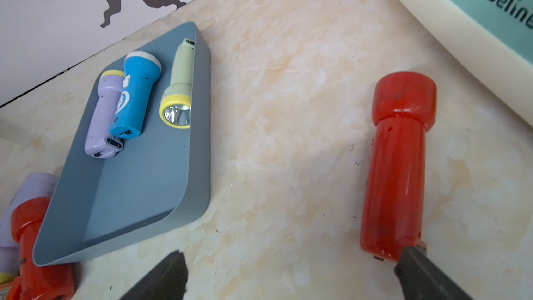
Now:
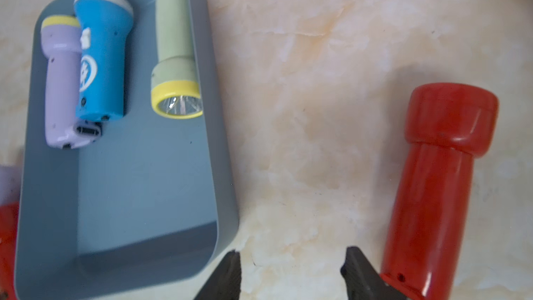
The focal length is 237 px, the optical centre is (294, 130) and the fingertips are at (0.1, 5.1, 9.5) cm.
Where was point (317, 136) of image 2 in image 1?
[273, 132]
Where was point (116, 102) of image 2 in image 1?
[137, 122]
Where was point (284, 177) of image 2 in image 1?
[247, 162]
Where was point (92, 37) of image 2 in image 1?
[131, 80]
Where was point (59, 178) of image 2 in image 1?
[85, 178]
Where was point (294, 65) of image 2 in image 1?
[262, 88]
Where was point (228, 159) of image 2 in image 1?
[207, 152]
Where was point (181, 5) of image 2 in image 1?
[189, 55]
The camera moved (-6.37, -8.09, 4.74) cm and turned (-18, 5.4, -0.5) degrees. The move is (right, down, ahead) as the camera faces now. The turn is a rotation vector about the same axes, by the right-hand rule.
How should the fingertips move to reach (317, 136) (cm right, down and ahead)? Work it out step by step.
Match in image 1: (273, 132)
Lens distortion: small
Without the rotation = (273, 132) rotated by (18, -5.4, 0.5) degrees = (249, 54)
Parallax in y = 54 - 136 = -82 px
Pixels from centre = 54 - 130 = -76 px
Depth = (focal length * move down - pixels from centre * move ahead) / parallax = (237 * (-8.09) - (-76) * 4.74) / (-82) = (-1917.33 - (-360.24)) / (-82) = -1557.09 / (-82) = 19.0 cm
Right of the camera = (x - centre x) * depth / focal length = (317 - 294) * 19.0 / 237 = 1.8 cm
Down from the camera = (y - centre y) * depth / focal length = (136 - 130) * 19.0 / 237 = 0.5 cm
Offset = (right, down, depth) - fingertips = (1.8, 0.5, 19.0) - (0.1, 5.1, 9.5) = (1.7, -4.6, 9.5) cm
Between the fingers? no
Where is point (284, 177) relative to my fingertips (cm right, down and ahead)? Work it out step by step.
Match in image 1: (247, 162)
Lens distortion: small
Without the rotation = (247, 162) rotated by (18, -5.4, 0.5) degrees = (223, 86)
Parallax in y = 86 - 177 = -91 px
Pixels from centre = 86 - 130 = -44 px
Depth = (focal length * move down - pixels from centre * move ahead) / parallax = (237 * (-8.09) - (-44) * 4.74) / (-91) = (-1917.33 - (-208.56)) / (-91) = -1708.77 / (-91) = 18.8 cm
Right of the camera: about -0.8 cm
Down from the camera: about 3.4 cm
Offset = (right, down, depth) - fingertips = (-0.8, 3.4, 18.8) - (0.1, 5.1, 9.5) = (-0.9, -1.7, 9.3) cm
Between the fingers? no
